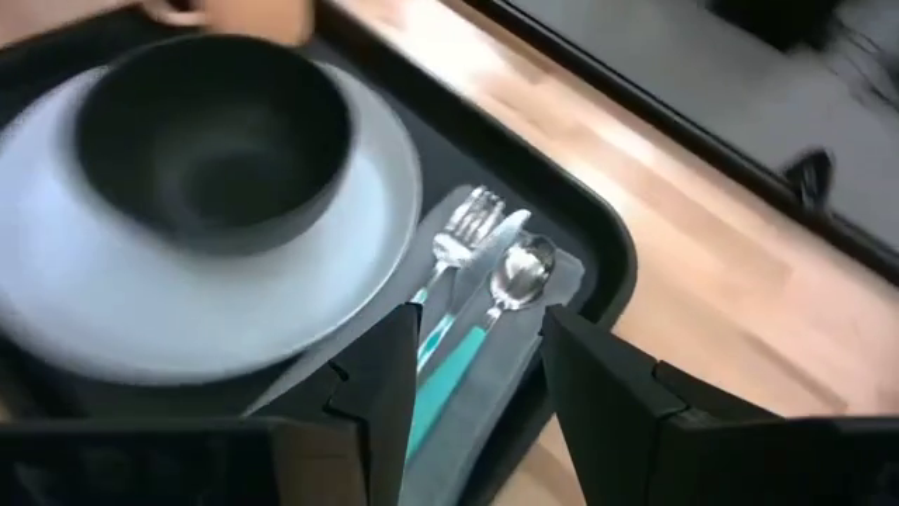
> How far is the fork from my fingertips? (in centimeters)
23.0
> Check whether the spoon at pixel (520,279) lies right of the TCP.
Yes
> How far to go forward till I'm level with the white plate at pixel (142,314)? (in centimeters)
14.1
